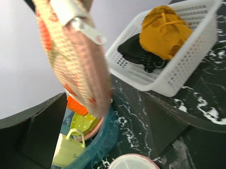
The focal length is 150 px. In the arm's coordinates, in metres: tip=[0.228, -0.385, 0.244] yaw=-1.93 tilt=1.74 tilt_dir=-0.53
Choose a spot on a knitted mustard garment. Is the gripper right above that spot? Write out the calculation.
Knitted mustard garment: pixel (164, 26)
Where the gripper would land: (105, 97)
Error right in the image: about 0.100 m
Error up in the image: about 0.321 m
Image right, in the arm's axes = (cos(yaw), sin(yaw)) = (cos(-1.93), sin(-1.93)) = (-0.352, -0.936)
Image up, in the arm's axes = (-sin(yaw), cos(yaw)) = (0.936, -0.352)
Move = error right * image right + error up * image up = 0.100 * (-0.352, -0.936) + 0.321 * (0.936, -0.352) = (0.265, -0.207) m
Target = tip + move = (0.228, -0.385) + (0.265, -0.207) = (0.493, -0.592) m
Length of the move = sqrt(0.265^2 + (-0.207)^2) = 0.336 m
Lined up (within 0.02 m)? 0.336 >= 0.02, so no
